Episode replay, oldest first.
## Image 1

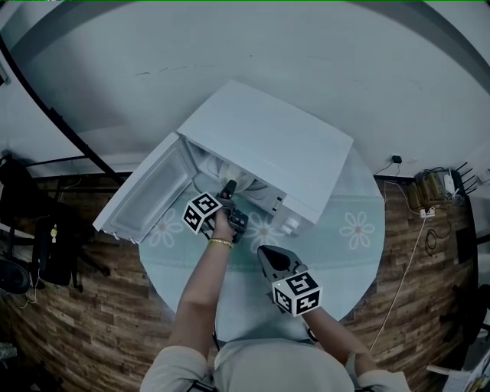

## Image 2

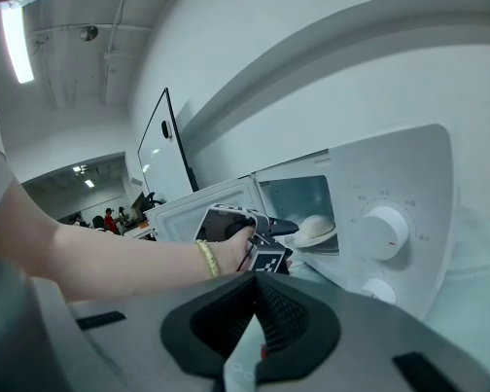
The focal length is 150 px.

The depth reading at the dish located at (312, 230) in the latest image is 332 mm.
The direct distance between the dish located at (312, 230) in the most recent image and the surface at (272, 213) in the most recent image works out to 160 mm.
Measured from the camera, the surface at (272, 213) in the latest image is 471 mm away.
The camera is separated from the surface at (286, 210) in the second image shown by 493 mm.
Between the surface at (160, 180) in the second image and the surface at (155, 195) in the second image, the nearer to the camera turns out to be the surface at (160, 180) in the second image.
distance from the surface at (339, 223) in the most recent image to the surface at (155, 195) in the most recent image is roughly 1730 mm
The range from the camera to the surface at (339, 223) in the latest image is 177 mm.
